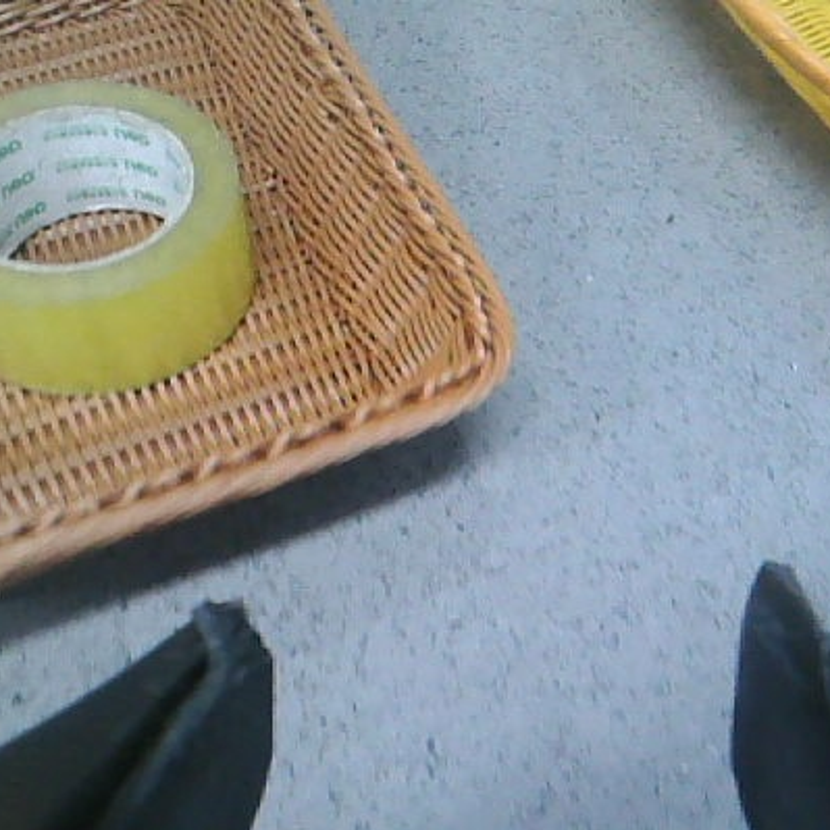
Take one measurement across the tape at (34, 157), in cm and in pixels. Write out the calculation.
Actual size ≈ 11.4 cm
Opposite edges: (48, 85), (98, 389)
Size in the image = sqrt((98 - 48)^2 + (389 - 85)^2) = 308 px
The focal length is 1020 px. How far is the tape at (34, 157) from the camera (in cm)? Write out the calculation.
Distance = focal length * actual size / size in the image = 1020 * 11.4 / 308 = 37.8 cm
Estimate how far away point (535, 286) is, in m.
0.426
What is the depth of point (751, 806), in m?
0.111
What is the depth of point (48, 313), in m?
0.324
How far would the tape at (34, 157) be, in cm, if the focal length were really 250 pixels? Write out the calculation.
Distance = focal length * actual size / size in the image = 250 * 11.4 / 308 = 9.3 cm
